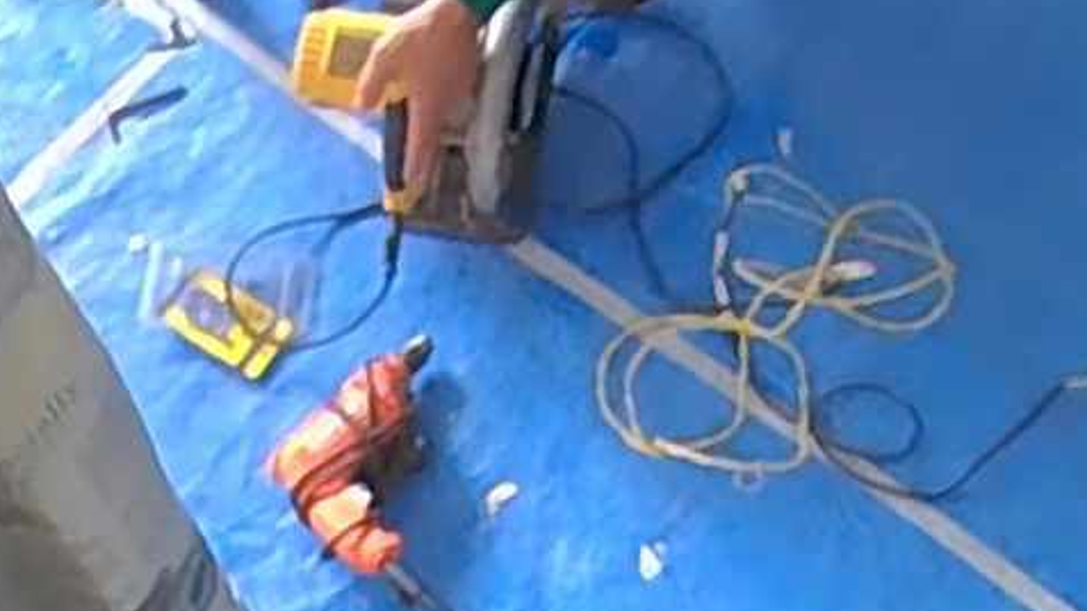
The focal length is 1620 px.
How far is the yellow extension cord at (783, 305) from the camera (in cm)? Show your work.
Endpoints: (883, 197), (689, 464)
Physical span ≈ 31.3 cm
Span in pixels = √((883 - 689)² + (464 - 197)²) = 330 px
Depth = focal length · physical span / span in pixels = 1620 · 31.3 / 330 = 153.7 cm
